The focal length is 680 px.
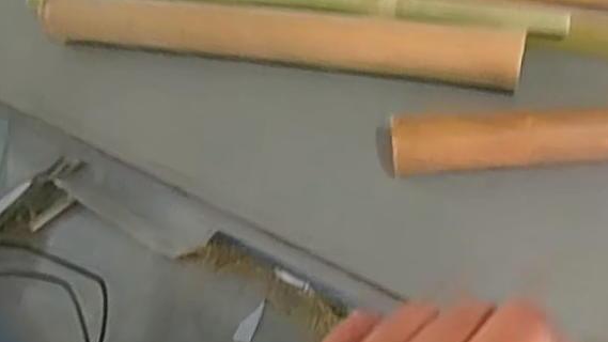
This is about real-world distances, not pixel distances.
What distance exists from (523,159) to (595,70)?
4.35 inches

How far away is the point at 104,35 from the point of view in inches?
18.42

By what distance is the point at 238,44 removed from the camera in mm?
441

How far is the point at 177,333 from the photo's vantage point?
1280 millimetres

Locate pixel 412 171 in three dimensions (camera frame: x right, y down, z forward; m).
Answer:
(0.060, 0.000, 0.370)

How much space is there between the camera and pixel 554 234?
347mm

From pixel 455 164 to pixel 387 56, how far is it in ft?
0.314

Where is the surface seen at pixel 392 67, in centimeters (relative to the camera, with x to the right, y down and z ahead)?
(5.6, -6.5, 42.3)

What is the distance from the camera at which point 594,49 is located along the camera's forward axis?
422 millimetres

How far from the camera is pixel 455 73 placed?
413mm

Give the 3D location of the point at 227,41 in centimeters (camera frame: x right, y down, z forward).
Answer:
(-4.9, -8.5, 44.4)

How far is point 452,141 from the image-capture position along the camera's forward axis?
0.366m

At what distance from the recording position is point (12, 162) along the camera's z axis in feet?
2.834

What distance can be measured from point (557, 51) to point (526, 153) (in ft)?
0.337

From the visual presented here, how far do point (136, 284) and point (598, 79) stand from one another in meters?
1.008

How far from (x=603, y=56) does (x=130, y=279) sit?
1.015 meters

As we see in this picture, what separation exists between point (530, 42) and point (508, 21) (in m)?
0.020

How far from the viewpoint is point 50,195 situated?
55.67 inches
